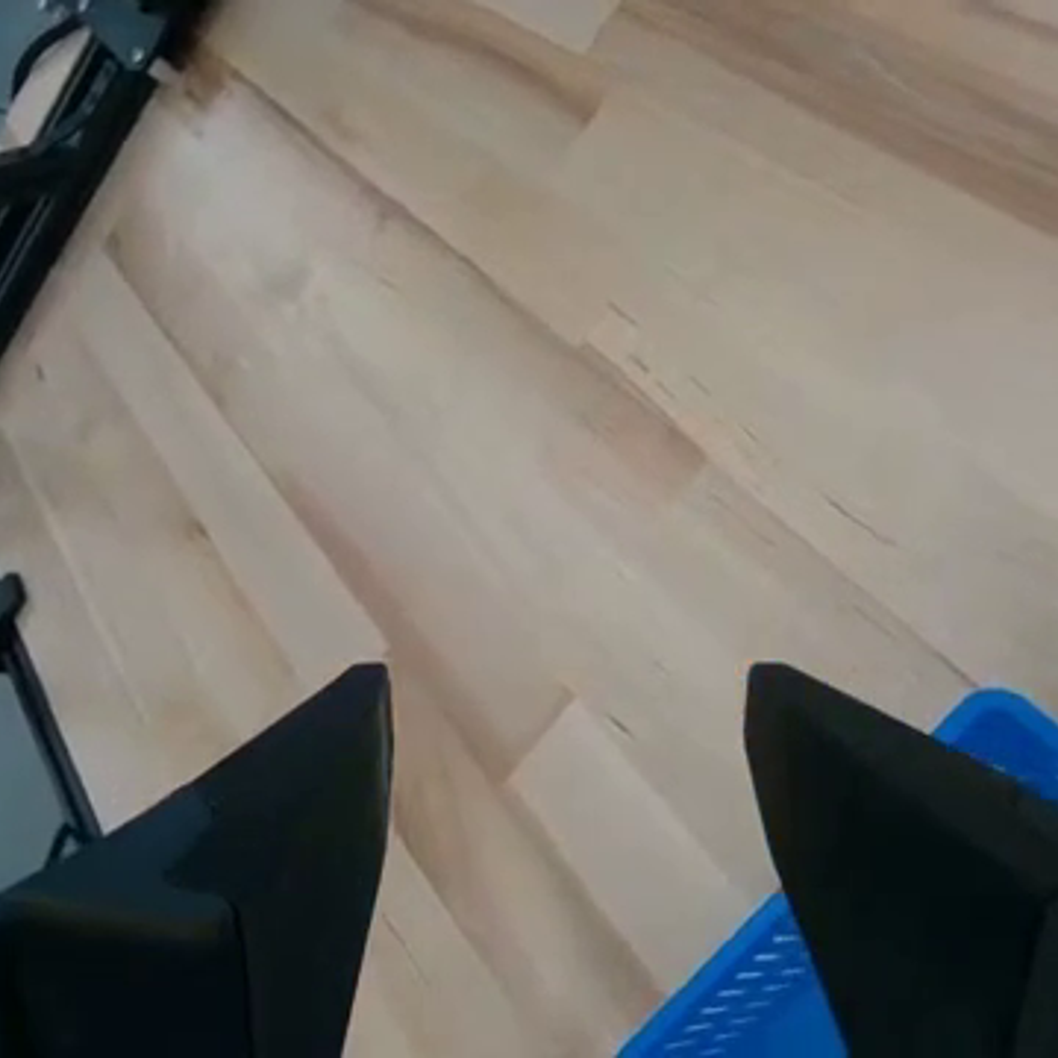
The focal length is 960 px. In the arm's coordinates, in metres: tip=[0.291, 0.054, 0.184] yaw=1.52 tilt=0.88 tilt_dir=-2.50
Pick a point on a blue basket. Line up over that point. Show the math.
Blue basket: at (745, 1012)
Spot straight below the gripper: (973, 758)
Gap right in the image: about -0.062 m
Gap up in the image: about -0.068 m
Image right, in the arm's axes = (cos(yaw), sin(yaw)) = (cos(1.52), sin(1.52)) = (0.051, 0.999)
Image up, in the arm's axes = (-sin(yaw), cos(yaw)) = (-0.999, 0.051)
Move = gap right * image right + gap up * image up = -0.062 * (0.051, 0.999) + (-0.068) * (-0.999, 0.051) = (0.065, -0.065) m
Goal = tip + move = (0.291, 0.054) + (0.065, -0.065) = (0.356, -0.011) m
Distance to move = sqrt(0.065^2 + (-0.065)^2) = 0.092 m
Lined up before moving (within 0.02 m)? 0.092 >= 0.02, so no
